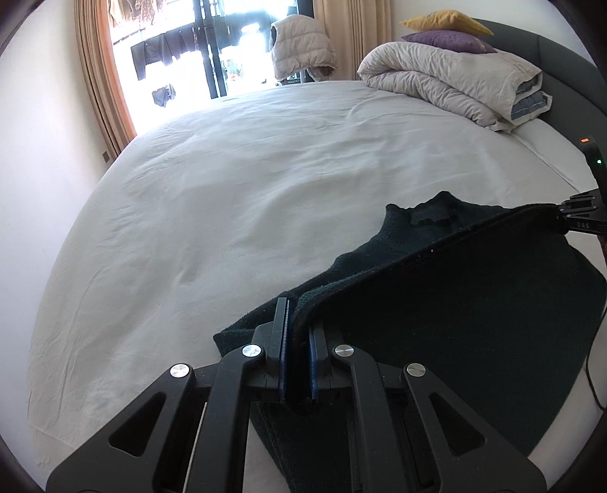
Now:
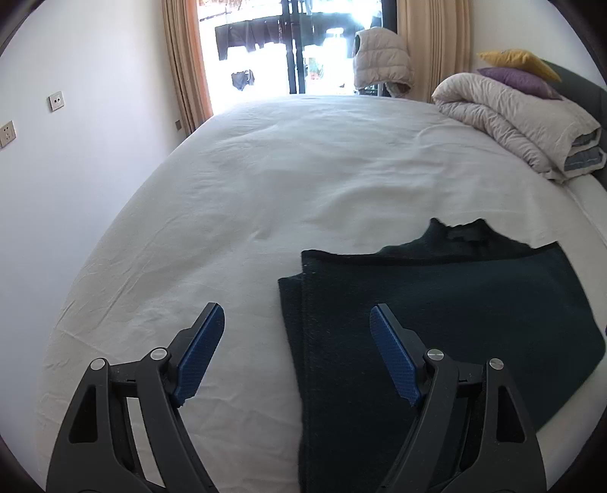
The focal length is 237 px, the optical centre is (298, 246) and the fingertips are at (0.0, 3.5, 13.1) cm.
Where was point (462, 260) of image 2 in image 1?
[436, 251]
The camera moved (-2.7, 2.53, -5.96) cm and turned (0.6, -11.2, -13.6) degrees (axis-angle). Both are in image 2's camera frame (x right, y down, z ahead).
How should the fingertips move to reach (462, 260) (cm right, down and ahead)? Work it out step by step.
Match in image 1: (436, 251)
Lens distortion: too large to triangulate
Depth by eye ≈ 24.3 cm
Right of the camera ≈ 20.3 cm
Down from the camera ≈ 1.7 cm
From the fingertips = (right, down, depth) − fingertips = (20.3, 1.7, 24.3) − (0.0, 3.5, 13.1) = (20.3, -1.8, 11.2) cm
Would closing now pinch that exact spot? no
